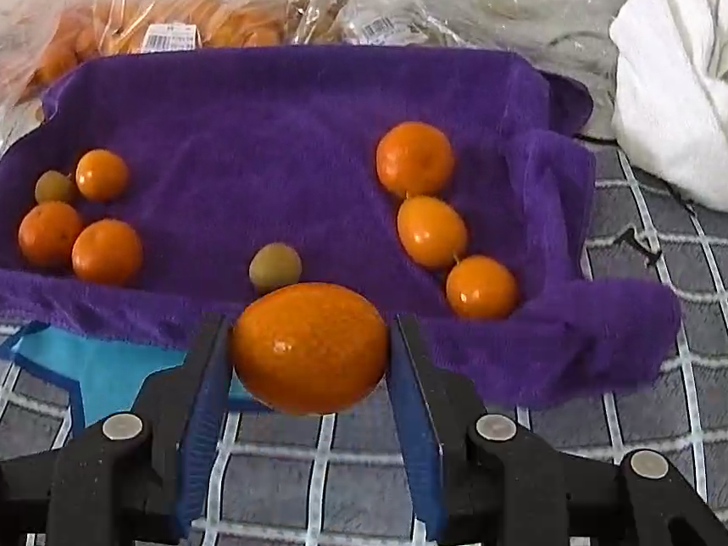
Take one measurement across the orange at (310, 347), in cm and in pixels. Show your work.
True size: about 2.9 cm
Edge pixels: (310, 283), (310, 414)
Size in pixels = 414 - 283 = 131 px
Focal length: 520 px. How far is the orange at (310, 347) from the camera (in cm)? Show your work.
Distance = focal length * true size / size in pixels = 520 * 2.9 / 131 = 11.5 cm
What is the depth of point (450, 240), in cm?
23.9
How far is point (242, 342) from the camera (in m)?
0.11
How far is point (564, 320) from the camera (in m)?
0.19
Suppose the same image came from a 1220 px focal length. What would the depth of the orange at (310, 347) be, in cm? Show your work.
Distance = focal length * true size / size in pixels = 1220 * 2.9 / 131 = 27.0 cm
